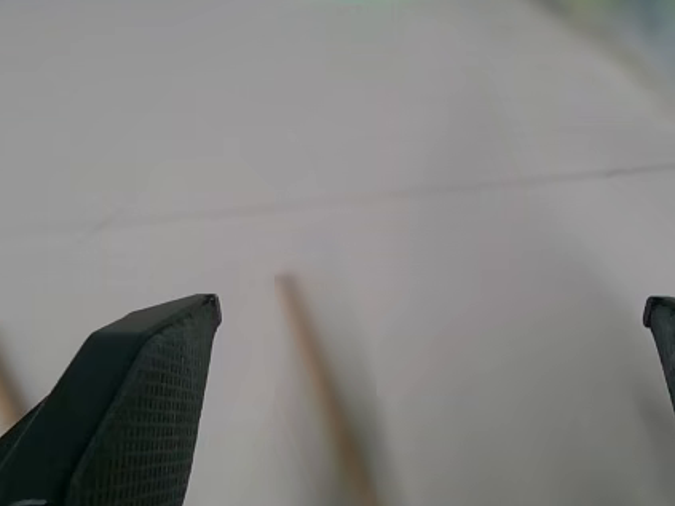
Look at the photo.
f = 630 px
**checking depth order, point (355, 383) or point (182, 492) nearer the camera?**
Point (182, 492)

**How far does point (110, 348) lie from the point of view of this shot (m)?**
0.074 meters

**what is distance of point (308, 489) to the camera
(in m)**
0.150 meters

